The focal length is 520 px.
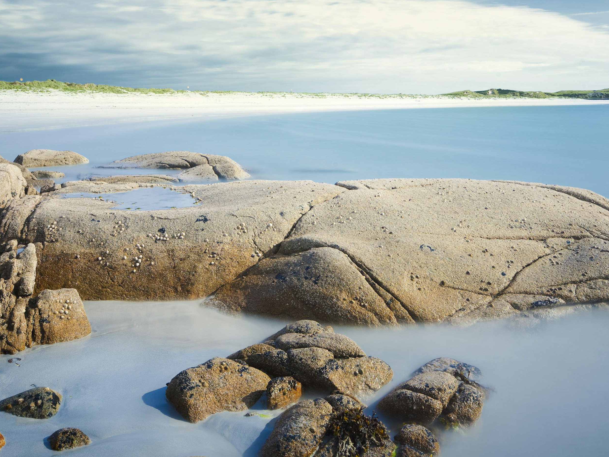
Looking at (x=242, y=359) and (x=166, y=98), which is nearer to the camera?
(x=242, y=359)

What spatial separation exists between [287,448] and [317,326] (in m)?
1.22

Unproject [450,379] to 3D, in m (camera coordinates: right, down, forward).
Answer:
(0.98, 1.01, 3.44)

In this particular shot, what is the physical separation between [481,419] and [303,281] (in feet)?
6.28

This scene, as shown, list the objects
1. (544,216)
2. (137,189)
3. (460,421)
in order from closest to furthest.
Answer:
(460,421) < (544,216) < (137,189)

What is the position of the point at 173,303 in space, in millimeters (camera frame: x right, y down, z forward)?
(-1188, 681, 4889)

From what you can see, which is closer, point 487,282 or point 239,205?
point 487,282

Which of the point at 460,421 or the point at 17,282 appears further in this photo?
the point at 17,282

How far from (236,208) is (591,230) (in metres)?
3.78

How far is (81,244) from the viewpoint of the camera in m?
5.10

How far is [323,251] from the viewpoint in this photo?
15.7ft

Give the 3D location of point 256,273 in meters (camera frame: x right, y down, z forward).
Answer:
(-0.45, 0.42, 4.99)

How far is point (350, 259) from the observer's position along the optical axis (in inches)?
186

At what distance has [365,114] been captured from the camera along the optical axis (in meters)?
45.3

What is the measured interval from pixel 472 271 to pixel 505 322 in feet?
1.81

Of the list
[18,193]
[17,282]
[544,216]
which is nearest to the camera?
[17,282]

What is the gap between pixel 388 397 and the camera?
11.0 feet

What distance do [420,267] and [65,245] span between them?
3.34m

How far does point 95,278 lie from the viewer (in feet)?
16.4

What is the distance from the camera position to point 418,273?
15.2ft

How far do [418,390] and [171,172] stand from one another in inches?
378

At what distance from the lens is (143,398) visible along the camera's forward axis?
3.60 m

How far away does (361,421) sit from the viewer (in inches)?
120
